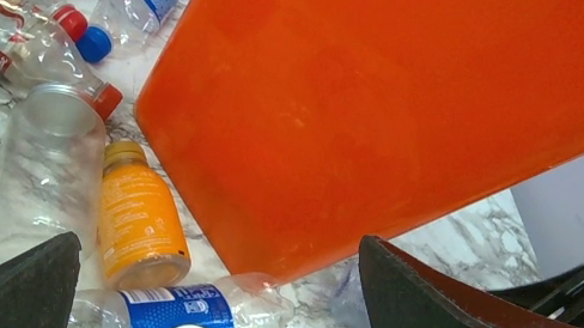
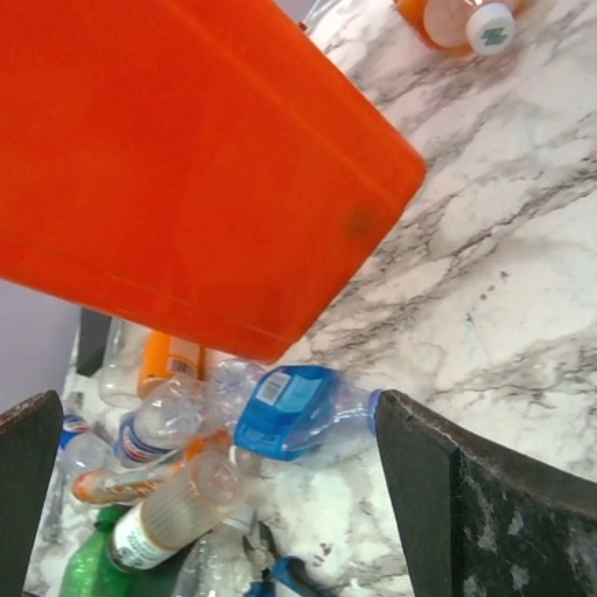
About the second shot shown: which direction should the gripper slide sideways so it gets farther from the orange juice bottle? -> left
